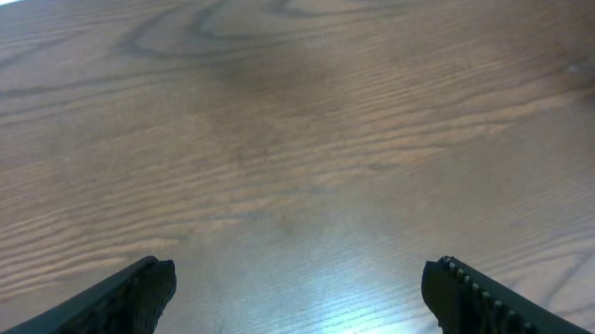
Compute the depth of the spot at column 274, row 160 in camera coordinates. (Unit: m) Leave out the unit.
0.373
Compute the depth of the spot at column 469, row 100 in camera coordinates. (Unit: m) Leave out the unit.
0.396
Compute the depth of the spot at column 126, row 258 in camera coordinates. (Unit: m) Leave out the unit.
0.349
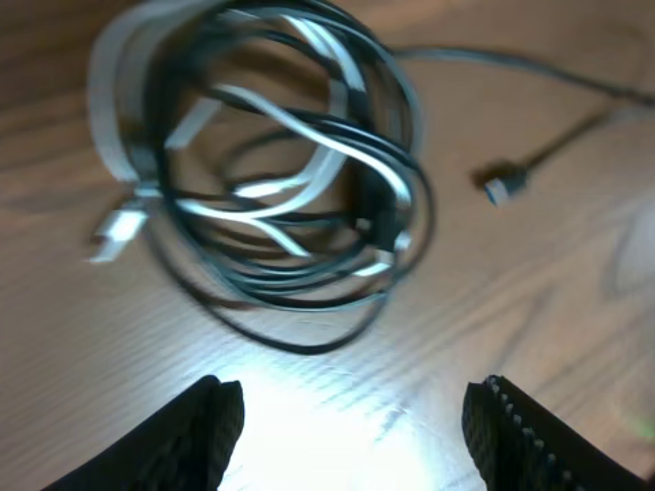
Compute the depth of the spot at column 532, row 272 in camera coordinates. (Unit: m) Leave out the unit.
0.284
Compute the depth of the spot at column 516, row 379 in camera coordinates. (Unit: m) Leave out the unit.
0.286
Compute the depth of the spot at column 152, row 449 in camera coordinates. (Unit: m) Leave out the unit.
0.065
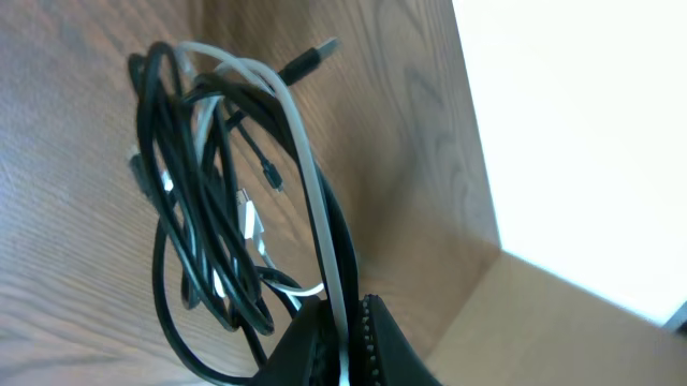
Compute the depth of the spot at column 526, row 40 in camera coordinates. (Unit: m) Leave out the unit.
0.410
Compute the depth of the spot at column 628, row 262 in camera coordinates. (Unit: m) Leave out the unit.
0.626
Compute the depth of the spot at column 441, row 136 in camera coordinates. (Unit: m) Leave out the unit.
0.536
